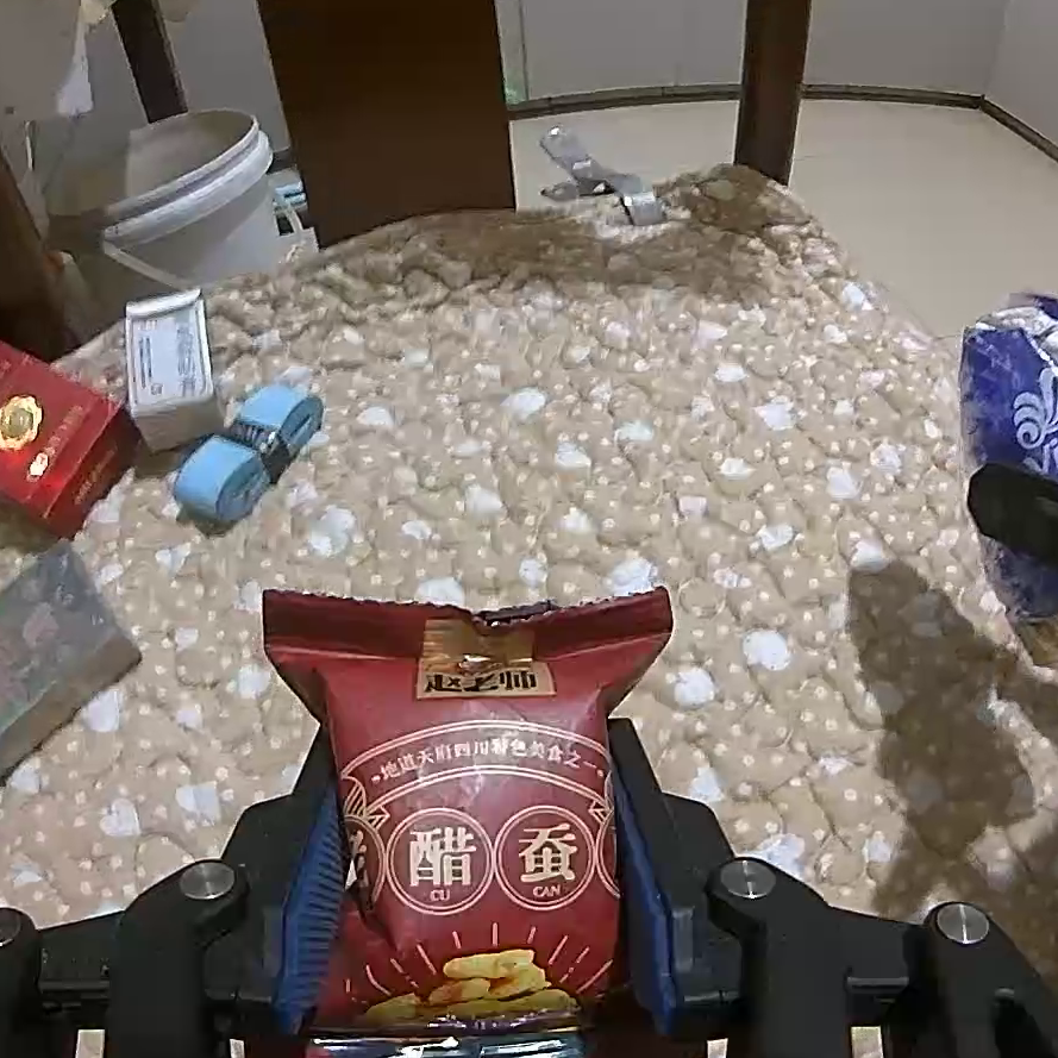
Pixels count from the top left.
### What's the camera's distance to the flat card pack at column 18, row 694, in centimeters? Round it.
19 centimeters.

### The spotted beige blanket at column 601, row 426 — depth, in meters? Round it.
0.26 meters.

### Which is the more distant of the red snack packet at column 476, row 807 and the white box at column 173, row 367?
The white box.

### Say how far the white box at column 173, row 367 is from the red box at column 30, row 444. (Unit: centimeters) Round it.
7 centimeters.

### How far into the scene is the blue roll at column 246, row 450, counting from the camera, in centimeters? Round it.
25 centimeters.

